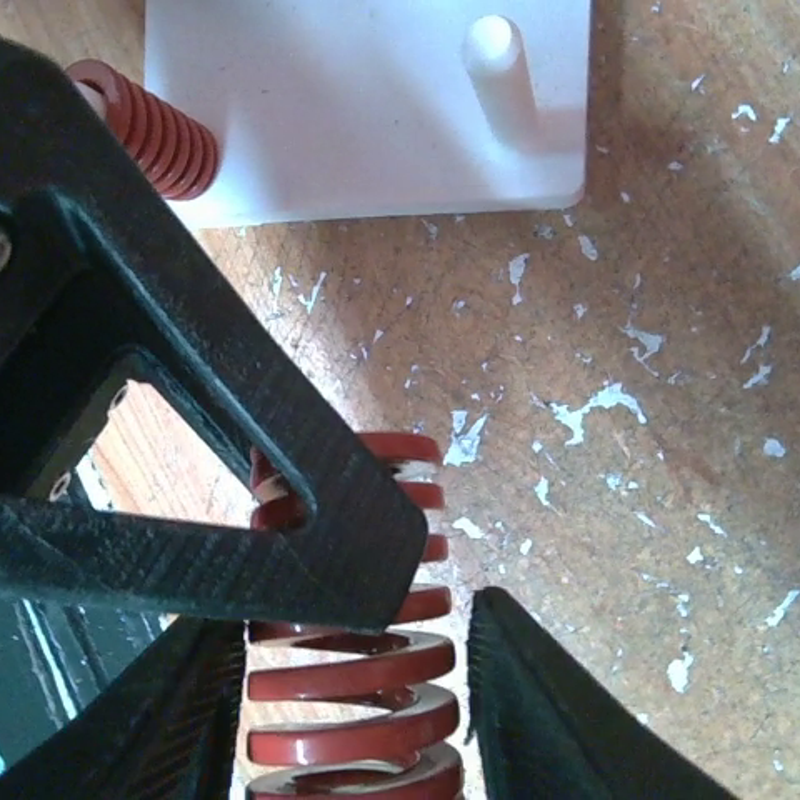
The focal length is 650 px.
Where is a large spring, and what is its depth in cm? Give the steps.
Pixel: (174, 149)
Edges: (109, 65), (205, 189)
Size in pixels = √((205 − 109)² + (189 − 65)²) = 157 px
Physical size ≈ 5.4 cm
Distance from the camera = focal length × physical size / size in pixels = 650 × 5.4 / 157 = 22.4 cm
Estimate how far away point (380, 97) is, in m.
0.213
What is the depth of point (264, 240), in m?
0.246
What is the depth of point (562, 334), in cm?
20.9
